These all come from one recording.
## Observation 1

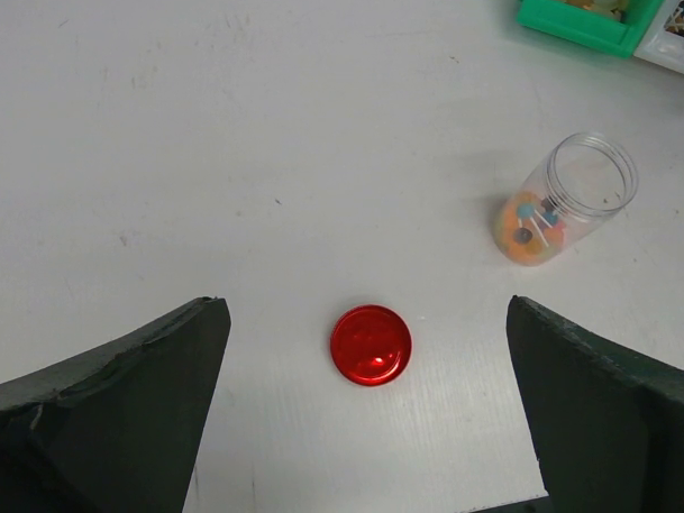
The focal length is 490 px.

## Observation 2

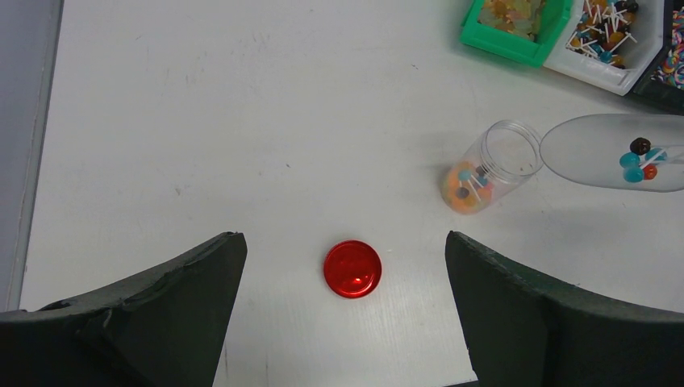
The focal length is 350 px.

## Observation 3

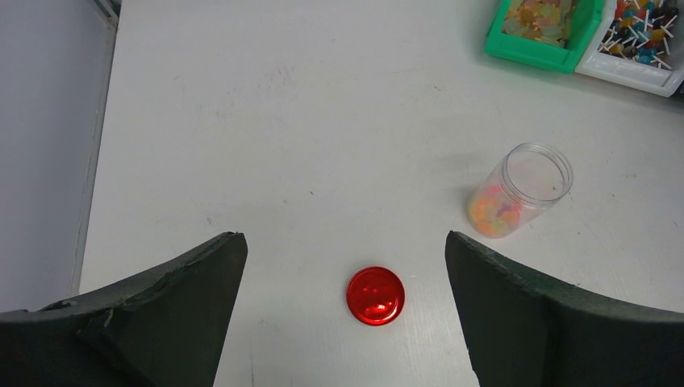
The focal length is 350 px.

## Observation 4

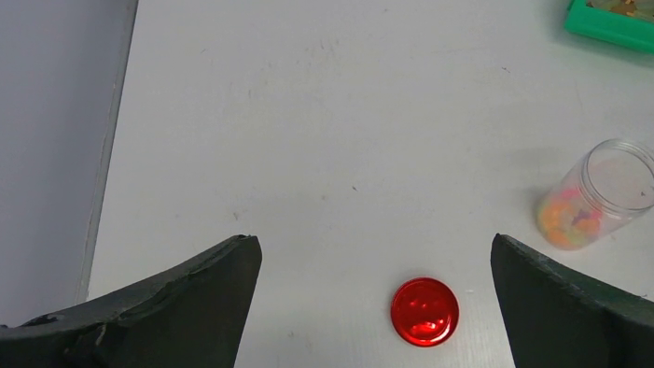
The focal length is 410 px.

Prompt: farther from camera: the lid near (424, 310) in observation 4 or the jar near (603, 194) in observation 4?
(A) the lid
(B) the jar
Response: (A) the lid

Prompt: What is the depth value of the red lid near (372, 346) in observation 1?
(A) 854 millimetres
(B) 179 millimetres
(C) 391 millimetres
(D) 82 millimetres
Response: (C) 391 millimetres

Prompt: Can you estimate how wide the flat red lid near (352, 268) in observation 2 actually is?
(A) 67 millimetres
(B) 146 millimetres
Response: (A) 67 millimetres

